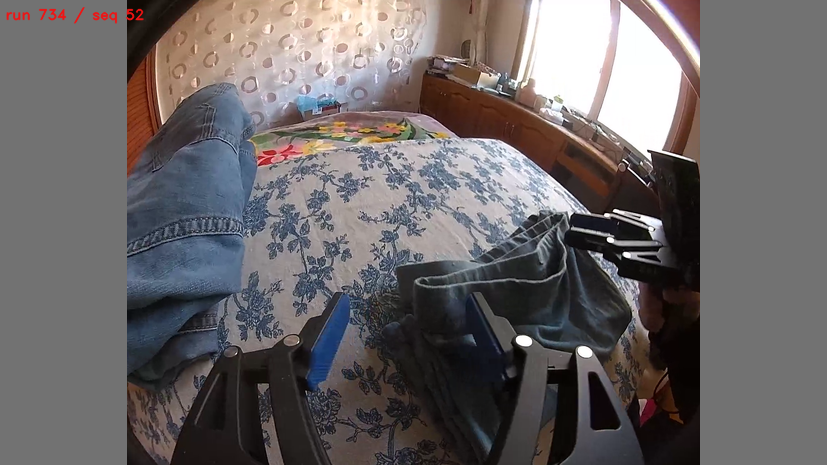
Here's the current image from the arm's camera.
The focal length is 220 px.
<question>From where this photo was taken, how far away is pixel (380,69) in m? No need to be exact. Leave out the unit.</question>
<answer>1.6</answer>
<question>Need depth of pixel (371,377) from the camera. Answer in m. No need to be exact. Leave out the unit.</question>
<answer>0.1</answer>
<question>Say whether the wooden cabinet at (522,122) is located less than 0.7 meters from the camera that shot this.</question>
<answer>no</answer>
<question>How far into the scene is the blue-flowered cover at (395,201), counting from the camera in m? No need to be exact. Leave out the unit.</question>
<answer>0.2</answer>
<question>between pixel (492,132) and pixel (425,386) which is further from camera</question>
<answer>pixel (492,132)</answer>
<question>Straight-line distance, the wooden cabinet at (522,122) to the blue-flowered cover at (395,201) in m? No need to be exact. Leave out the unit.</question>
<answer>1.4</answer>
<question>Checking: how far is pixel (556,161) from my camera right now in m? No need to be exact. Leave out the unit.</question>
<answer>1.1</answer>
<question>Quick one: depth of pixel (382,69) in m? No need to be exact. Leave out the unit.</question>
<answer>1.6</answer>
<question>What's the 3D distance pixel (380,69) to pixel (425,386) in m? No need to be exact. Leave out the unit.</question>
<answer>2.2</answer>
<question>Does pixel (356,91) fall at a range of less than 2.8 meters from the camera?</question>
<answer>yes</answer>
